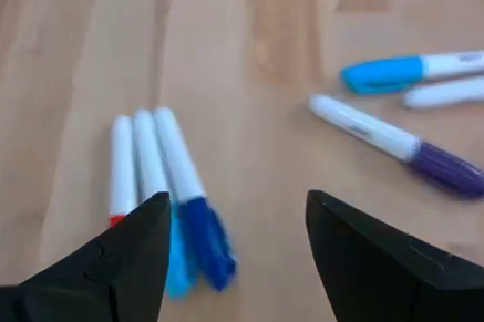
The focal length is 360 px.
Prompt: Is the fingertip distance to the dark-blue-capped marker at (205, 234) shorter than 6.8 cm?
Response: yes

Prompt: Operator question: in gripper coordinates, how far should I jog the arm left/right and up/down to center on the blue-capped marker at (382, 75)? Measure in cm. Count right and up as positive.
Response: [7.3, 2.8]

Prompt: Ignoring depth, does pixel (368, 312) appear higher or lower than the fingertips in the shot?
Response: lower

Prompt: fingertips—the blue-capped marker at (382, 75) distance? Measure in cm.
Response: 11.2

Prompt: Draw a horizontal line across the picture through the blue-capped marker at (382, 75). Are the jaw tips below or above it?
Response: below

